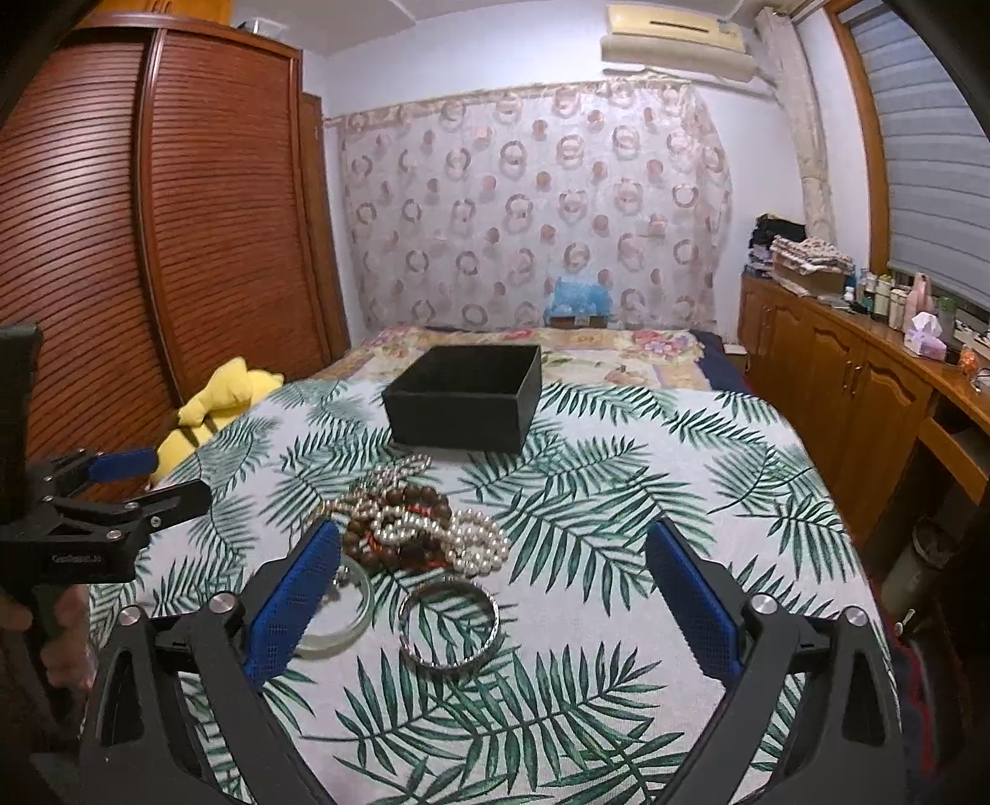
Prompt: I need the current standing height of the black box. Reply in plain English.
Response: It's 2.3 inches tall.

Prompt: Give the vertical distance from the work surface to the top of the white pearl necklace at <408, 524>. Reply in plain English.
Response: It reaches 0.9 inches.

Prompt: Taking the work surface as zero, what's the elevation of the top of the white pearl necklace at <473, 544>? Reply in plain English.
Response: Its top is 0.6 inches up.

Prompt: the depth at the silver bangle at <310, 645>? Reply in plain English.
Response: I'd say 7.1 inches.

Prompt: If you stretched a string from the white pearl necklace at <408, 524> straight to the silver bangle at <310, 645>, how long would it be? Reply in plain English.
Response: Looks like 4.2 inches.

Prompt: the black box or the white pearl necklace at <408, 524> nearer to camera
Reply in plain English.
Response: The white pearl necklace, by the look of it.

